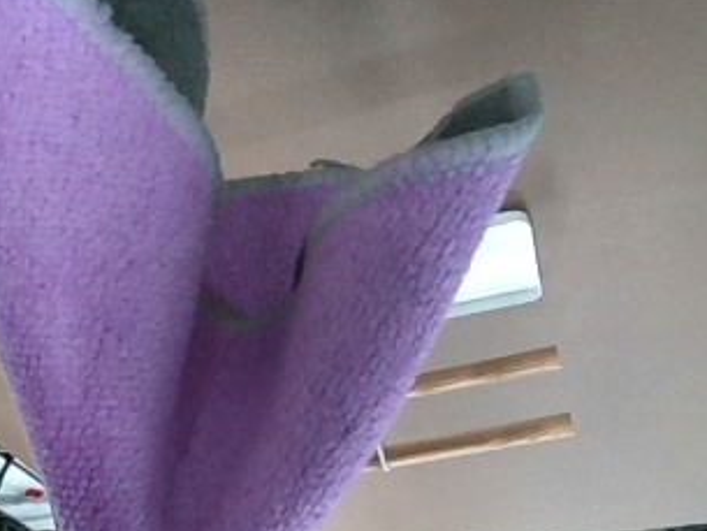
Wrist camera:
Would you say the towel at column 168, row 314 or the point at column 260, row 5 is farther from the camera?
The point at column 260, row 5
How far back from the lens is the point at column 529, row 513? Measure in centimeters.
~109.0 centimeters
Please compute the straight-line distance between the point at column 691, row 205 and the point at column 209, row 430. Measure in centimeters.
~49.7 centimeters
Roughly how far is the towel at column 168, row 314 from the point at column 529, row 513 in the actual scene? Measure in centimeters.
~100.0 centimeters
What's the spatial distance between the point at column 260, row 5 and the point at column 35, row 506? Measure in centimeters.
~74.3 centimeters
